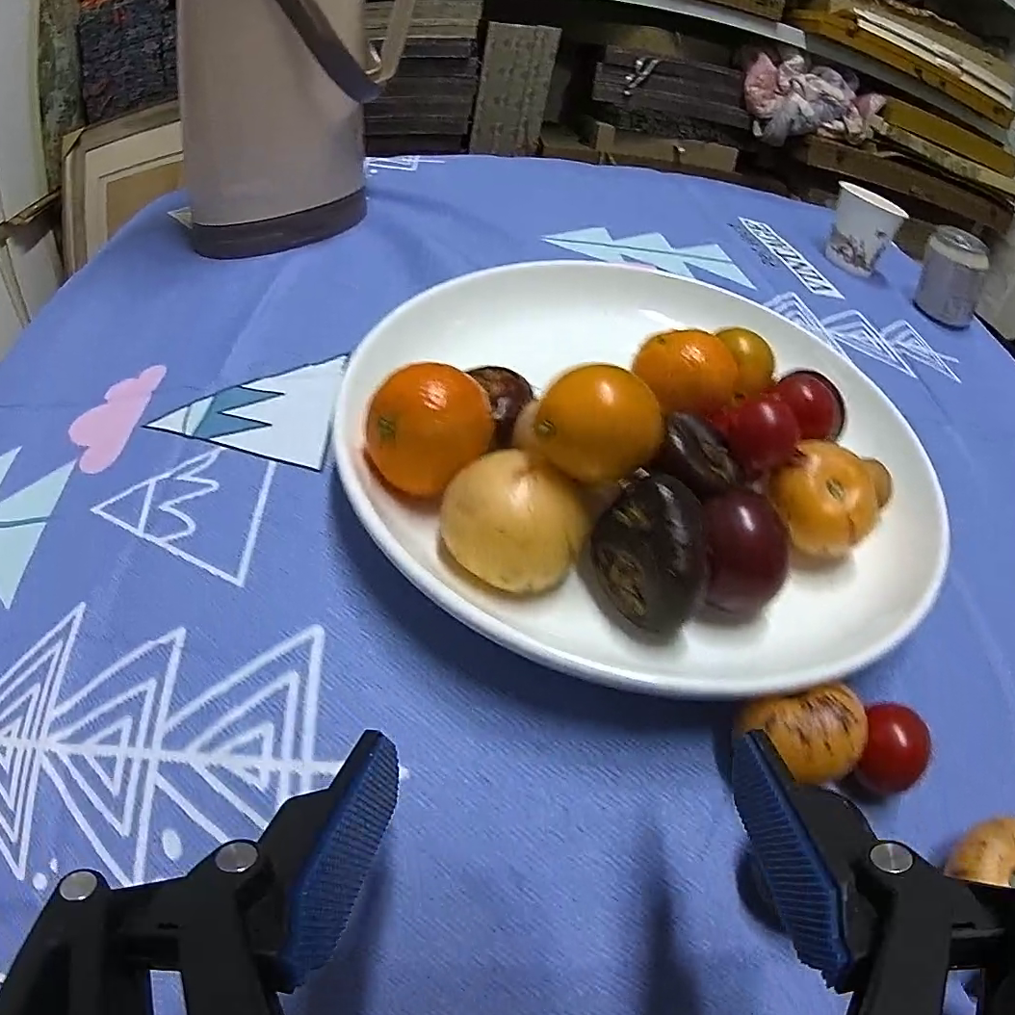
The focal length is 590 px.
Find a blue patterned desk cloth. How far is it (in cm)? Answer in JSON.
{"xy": [133, 628], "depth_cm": 17.2}
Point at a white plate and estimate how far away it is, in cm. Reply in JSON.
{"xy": [540, 319], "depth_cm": 28.8}
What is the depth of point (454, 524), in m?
0.177
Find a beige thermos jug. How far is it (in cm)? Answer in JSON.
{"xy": [262, 189], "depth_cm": 32.3}
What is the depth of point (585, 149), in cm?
112.8
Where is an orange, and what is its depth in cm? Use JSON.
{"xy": [428, 415], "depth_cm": 18.1}
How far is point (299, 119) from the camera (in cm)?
29.3
